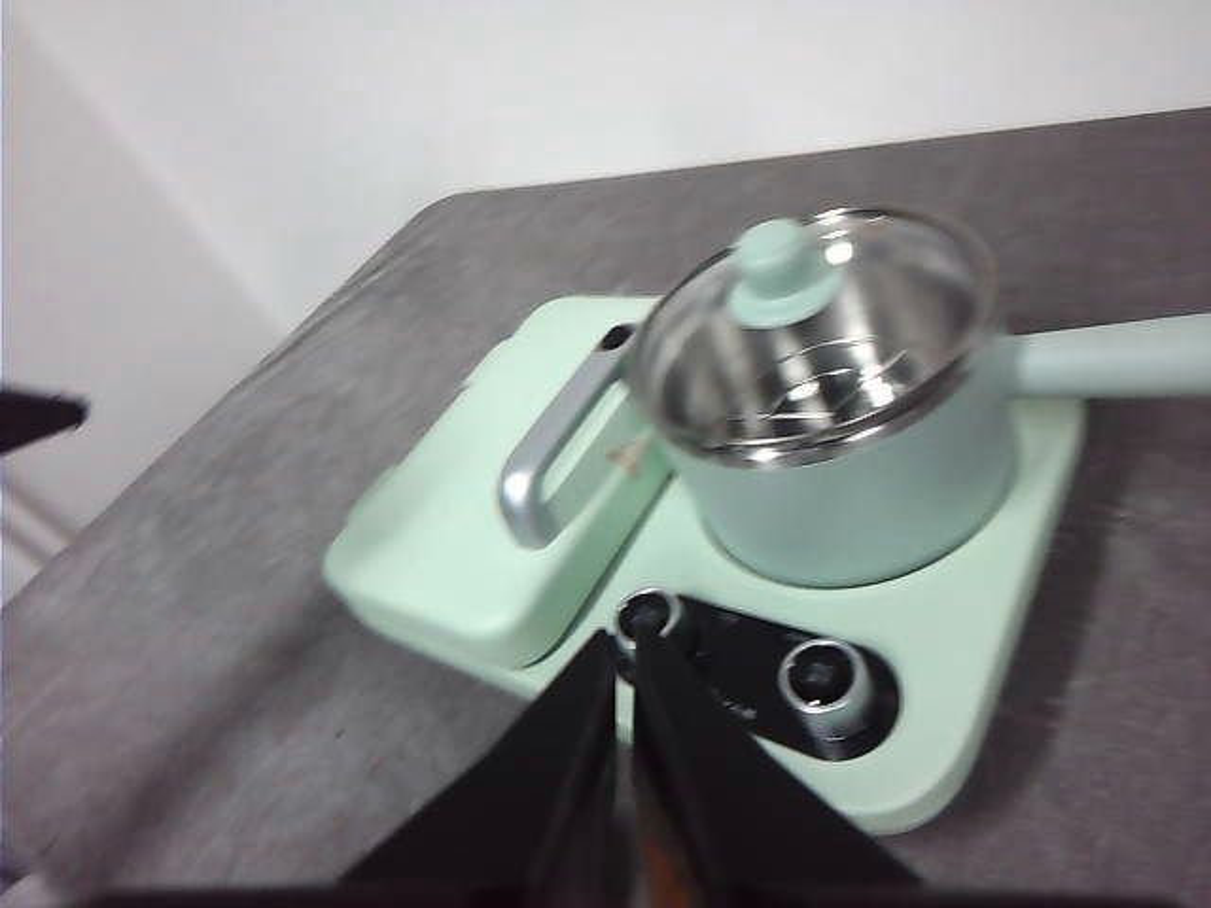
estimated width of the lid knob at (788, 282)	4.3 centimeters
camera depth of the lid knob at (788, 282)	34.4 centimeters
